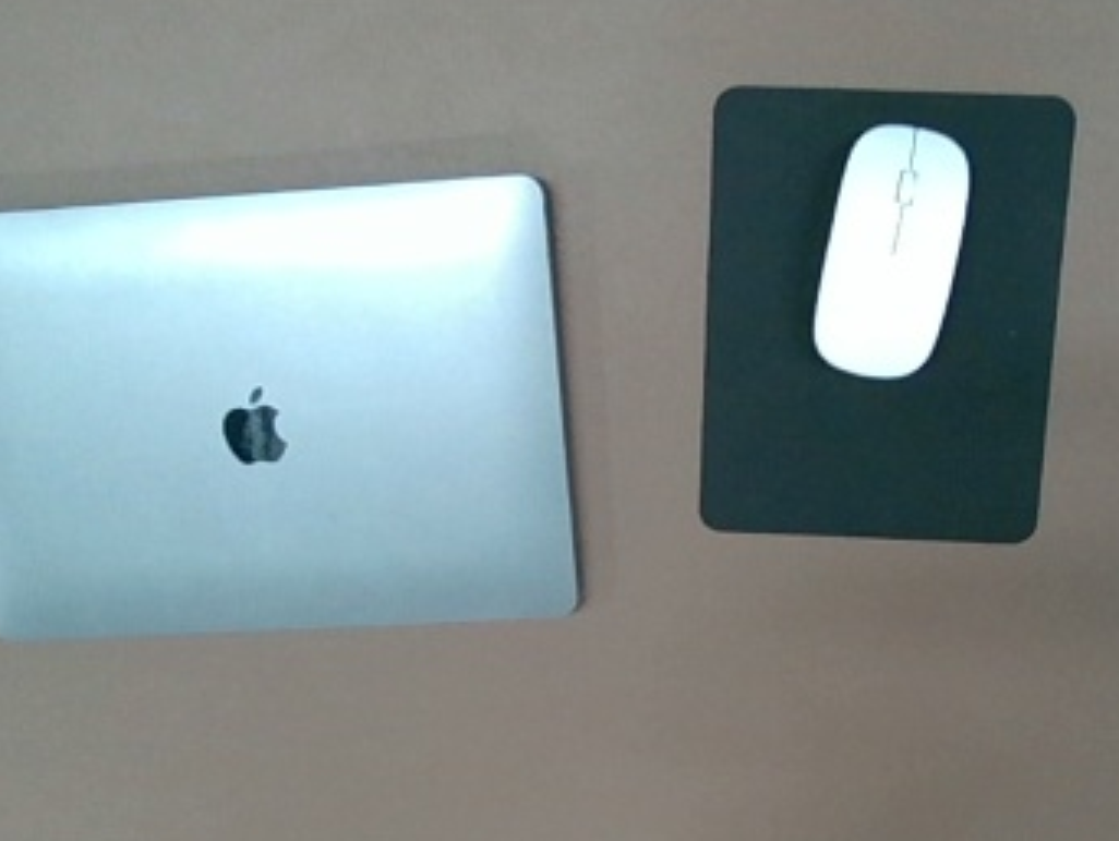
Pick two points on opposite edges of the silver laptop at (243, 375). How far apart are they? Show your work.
Physical span ≈ 20.9 cm
Edge pixels: (231, 199), (262, 627)
Span in pixels = √((262 - 231)² + (627 - 199)²) = 429 px
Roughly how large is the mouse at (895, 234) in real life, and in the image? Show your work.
Physical span ≈ 11.3 cm
Edge pixels: (867, 378), (917, 128)
Span in pixels = √((917 - 867)² + (378 - 128)²) = 255 px
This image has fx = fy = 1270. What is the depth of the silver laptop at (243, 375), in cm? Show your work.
Distance from the camera = focal length · physical span / span in pixels = 1270 · 20.9 / 429 = 61.9 cm
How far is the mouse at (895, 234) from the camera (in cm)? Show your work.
Distance from the camera = focal length · physical span / span in pixels = 1270 · 11.3 / 255 = 56.3 cm
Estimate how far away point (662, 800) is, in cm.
66.3
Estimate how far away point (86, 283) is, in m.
0.603
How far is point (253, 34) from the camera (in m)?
0.582
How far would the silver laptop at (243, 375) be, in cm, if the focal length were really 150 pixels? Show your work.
Distance from the camera = focal length · physical span / span in pixels = 150 · 20.9 / 429 = 7.3 cm
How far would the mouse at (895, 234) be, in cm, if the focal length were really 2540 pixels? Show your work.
Distance from the camera = focal length · physical span / span in pixels = 2540 · 11.3 / 255 = 112.6 cm
